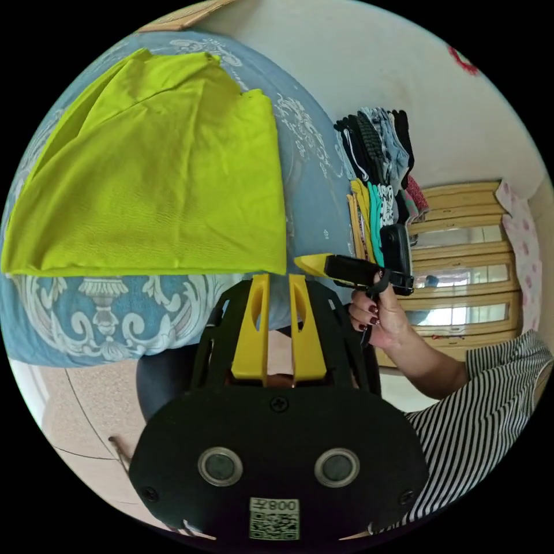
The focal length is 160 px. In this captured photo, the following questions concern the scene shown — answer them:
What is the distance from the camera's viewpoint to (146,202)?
0.11 m

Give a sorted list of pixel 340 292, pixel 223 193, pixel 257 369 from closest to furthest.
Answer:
1. pixel 257 369
2. pixel 223 193
3. pixel 340 292

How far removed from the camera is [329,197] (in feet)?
1.55

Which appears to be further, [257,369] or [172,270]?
[172,270]

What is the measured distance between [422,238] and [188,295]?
84.87 inches

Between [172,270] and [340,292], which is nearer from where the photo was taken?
[172,270]

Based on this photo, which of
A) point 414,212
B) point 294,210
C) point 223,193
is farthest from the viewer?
point 414,212

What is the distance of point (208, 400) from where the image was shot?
46 millimetres

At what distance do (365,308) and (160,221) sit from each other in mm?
254

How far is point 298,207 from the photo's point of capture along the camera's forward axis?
332 millimetres

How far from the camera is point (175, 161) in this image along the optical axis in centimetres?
12.1

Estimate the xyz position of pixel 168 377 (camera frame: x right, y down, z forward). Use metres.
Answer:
(-0.128, 0.108, 0.139)

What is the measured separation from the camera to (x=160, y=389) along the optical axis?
0.422 ft

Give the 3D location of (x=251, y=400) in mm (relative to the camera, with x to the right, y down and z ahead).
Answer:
(-10, 42, 48)

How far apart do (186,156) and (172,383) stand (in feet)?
0.85

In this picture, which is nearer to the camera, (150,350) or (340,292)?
(150,350)

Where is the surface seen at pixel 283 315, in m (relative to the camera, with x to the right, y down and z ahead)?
(0.004, 0.054, 0.256)

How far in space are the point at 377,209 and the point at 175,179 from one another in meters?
0.69

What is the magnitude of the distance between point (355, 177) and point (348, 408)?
3.092 ft

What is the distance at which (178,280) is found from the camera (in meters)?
0.15

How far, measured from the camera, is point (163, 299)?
0.13m

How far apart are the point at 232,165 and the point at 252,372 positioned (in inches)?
8.99

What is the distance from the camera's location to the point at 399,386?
1401 millimetres
